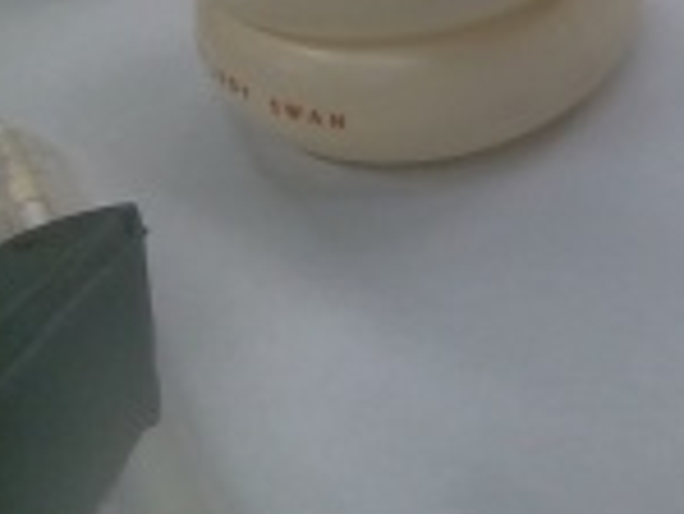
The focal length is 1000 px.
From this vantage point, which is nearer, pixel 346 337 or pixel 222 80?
pixel 346 337

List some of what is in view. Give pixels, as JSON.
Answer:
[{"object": "clear pen", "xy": [29, 190]}]

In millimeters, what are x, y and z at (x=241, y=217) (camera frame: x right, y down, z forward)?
(-20, -9, 216)

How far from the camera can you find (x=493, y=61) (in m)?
0.19

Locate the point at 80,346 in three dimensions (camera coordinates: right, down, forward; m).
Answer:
(-0.020, 0.007, 0.084)

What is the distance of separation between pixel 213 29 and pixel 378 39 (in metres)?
0.04

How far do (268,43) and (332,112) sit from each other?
0.02m

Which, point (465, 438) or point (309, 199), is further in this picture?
point (309, 199)

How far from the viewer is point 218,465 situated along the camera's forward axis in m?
0.17

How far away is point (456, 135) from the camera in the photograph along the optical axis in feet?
0.65

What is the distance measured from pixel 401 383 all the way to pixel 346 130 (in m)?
0.05

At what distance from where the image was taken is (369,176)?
21.5 centimetres

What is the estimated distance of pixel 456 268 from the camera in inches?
7.54

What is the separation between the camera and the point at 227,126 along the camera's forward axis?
9.37 inches

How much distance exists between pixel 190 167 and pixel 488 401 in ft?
0.31

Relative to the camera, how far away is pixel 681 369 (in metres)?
0.17

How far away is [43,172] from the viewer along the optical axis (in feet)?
0.78

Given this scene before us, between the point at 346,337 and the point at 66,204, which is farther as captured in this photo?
the point at 66,204
